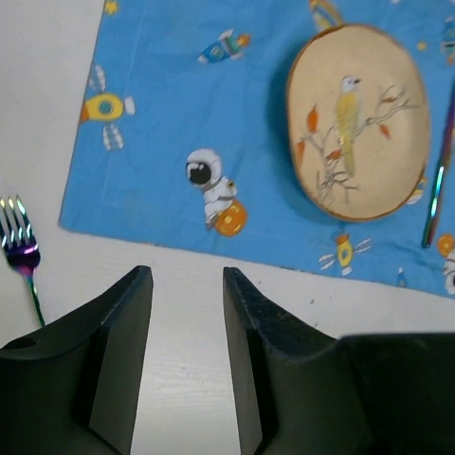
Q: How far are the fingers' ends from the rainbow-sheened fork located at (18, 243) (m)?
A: approx. 0.180 m
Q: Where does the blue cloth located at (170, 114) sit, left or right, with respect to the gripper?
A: left
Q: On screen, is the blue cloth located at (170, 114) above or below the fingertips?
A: above
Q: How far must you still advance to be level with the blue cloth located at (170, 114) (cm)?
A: approx. 19.7 cm
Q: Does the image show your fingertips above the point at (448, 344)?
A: yes
